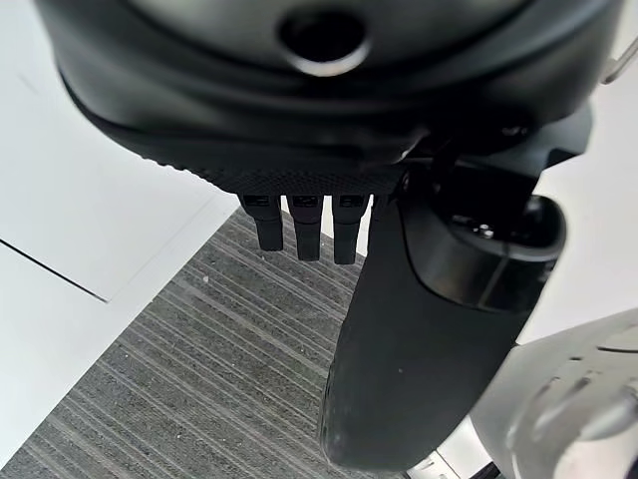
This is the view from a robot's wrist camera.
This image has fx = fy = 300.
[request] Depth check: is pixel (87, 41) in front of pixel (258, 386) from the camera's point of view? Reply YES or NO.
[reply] YES.
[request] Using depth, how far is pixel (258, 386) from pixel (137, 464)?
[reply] 20.7cm.
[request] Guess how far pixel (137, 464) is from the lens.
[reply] 46.6cm.
